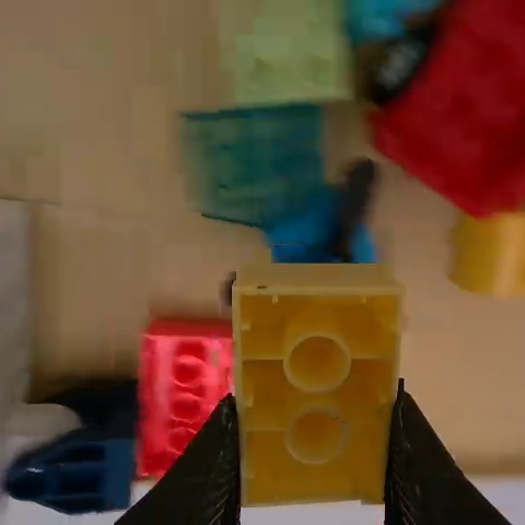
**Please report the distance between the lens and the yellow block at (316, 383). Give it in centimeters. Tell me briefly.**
In this image, the depth of the yellow block at (316, 383) is roughly 8.2 centimeters.

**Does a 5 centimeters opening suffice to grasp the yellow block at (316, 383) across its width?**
yep

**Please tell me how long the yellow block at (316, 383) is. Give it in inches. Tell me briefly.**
Measured end to end, the yellow block at (316, 383) is approximately 1.9 inches.

